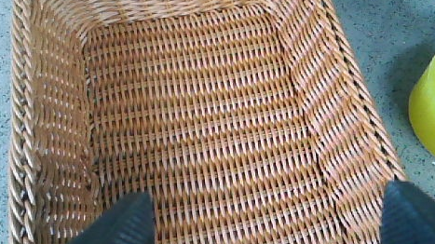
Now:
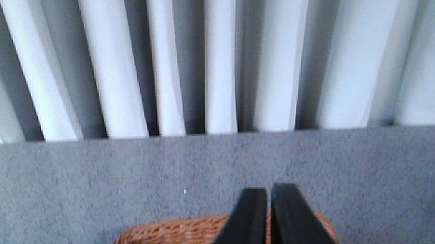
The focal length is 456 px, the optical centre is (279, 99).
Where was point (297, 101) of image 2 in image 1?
out of view
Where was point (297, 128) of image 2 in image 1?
out of view
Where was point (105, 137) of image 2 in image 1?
out of view
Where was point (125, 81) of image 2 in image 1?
out of view
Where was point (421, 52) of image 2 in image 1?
out of view
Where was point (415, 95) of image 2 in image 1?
out of view
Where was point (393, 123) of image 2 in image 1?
out of view
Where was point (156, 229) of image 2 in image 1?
out of view
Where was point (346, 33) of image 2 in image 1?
out of view
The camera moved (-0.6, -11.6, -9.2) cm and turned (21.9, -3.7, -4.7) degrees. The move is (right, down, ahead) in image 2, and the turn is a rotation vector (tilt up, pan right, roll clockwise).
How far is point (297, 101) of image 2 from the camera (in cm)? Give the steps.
Same point in image 1: out of view, so can't triangulate
Depth ≈ 72.0 cm
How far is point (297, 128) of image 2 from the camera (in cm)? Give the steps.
Same point in image 1: out of view, so can't triangulate
Depth ≈ 75.4 cm
